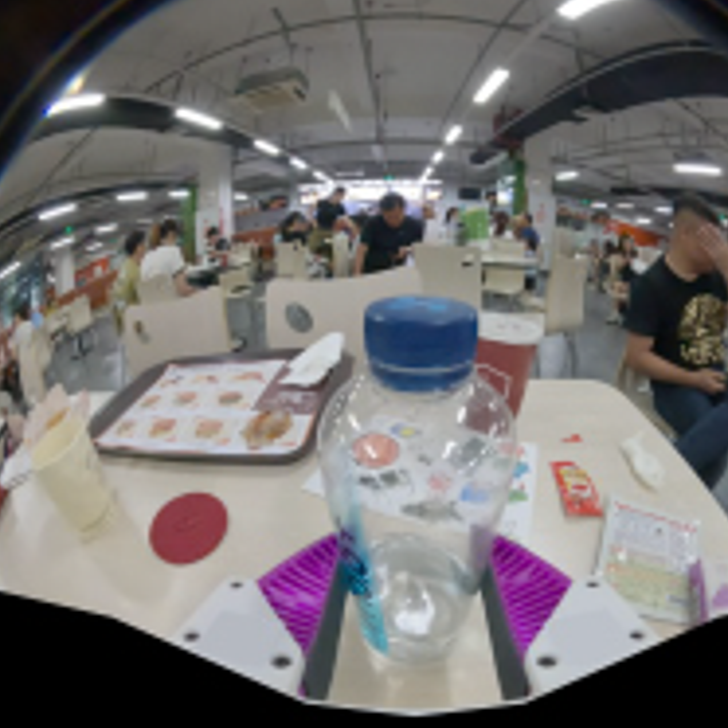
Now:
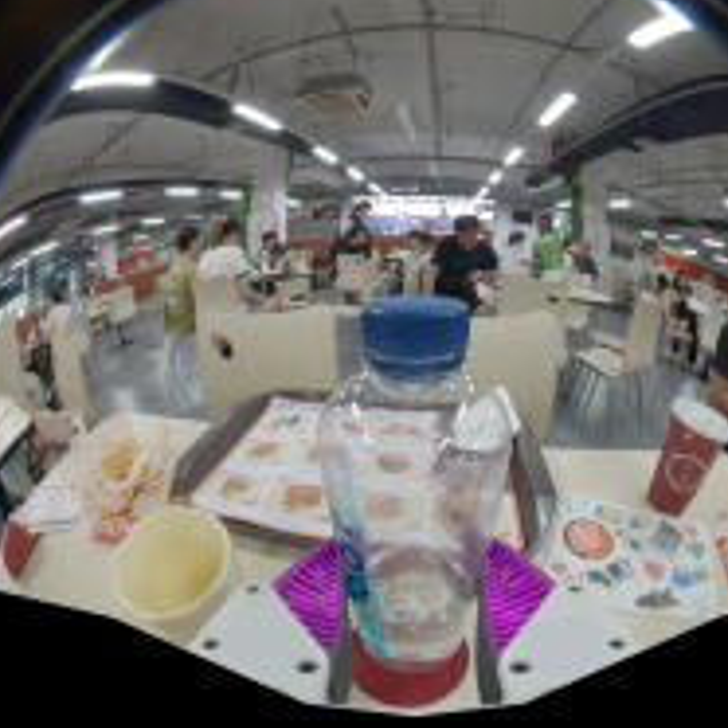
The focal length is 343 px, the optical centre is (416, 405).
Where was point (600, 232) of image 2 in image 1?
[545, 204]
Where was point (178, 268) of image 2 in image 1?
[125, 272]
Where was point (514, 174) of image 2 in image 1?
[459, 152]
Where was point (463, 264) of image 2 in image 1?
[391, 240]
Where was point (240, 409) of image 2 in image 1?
[140, 375]
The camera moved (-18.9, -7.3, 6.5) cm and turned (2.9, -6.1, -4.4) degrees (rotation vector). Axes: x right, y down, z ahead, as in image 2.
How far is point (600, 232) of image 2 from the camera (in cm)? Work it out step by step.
In image 1: (545, 204)
Lens distortion: too large to triangulate
Depth by eye ≈ 529.6 cm
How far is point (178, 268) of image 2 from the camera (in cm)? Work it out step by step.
In image 1: (125, 272)
Lens distortion: too large to triangulate
Depth by eye ≈ 190.4 cm
